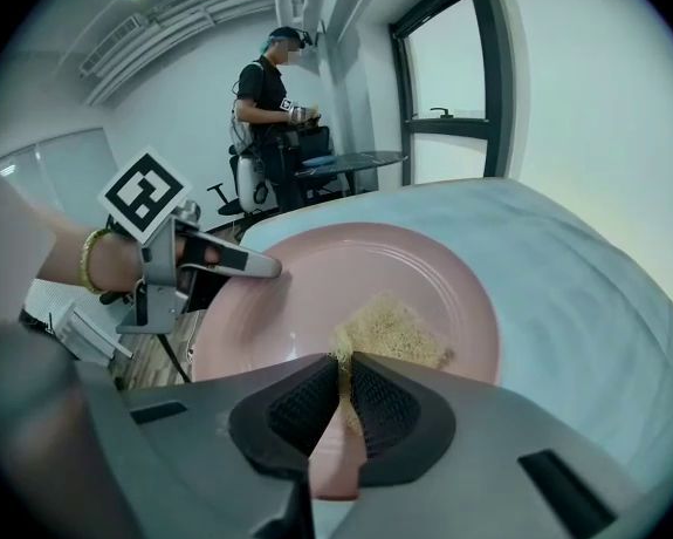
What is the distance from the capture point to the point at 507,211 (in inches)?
9.68

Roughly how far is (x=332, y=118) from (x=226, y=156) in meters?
1.49

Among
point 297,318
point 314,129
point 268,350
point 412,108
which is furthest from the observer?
point 314,129

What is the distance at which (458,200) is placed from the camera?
0.30m

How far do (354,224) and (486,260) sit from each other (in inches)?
6.96

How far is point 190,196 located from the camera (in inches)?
82.70

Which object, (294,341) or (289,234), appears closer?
(294,341)

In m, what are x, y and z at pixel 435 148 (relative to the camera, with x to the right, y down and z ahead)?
(0.708, -0.876, 1.010)

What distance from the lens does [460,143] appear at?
0.77 metres

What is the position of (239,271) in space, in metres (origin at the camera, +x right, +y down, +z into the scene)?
(-0.098, 0.002, 0.168)

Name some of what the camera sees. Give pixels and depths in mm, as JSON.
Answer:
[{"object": "pink plate", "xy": [313, 291], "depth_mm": 195}, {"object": "yellow sponge", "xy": [396, 326], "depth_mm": 133}]

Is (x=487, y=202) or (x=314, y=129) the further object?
(x=314, y=129)

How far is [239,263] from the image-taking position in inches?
6.57

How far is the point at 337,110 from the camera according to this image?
5.045 ft

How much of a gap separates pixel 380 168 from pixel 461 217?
1413 millimetres

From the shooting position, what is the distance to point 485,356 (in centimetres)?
8.9

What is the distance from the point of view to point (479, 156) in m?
0.68

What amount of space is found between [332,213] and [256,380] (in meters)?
0.32
